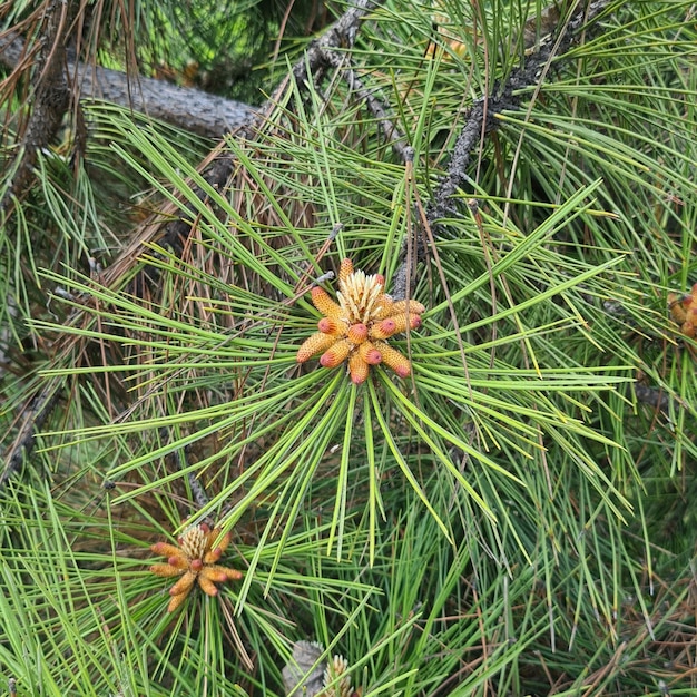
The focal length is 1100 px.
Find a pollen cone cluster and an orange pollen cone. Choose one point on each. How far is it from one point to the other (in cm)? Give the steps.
Pollen cone cluster: at (360, 325), depth ≈ 49.8 cm
Orange pollen cone: at (314, 345), depth ≈ 50.1 cm
Offset in the image plane ≈ 2.3 cm
Depth offset = 50.1 − 49.8 = 0.3 cm
Total distance = √(offset in the image plane² + depth offset²) = √(2.3² + 0.3²) = 2.3 cm
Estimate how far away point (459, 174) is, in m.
0.558
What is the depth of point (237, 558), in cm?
65.1
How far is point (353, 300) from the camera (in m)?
0.503
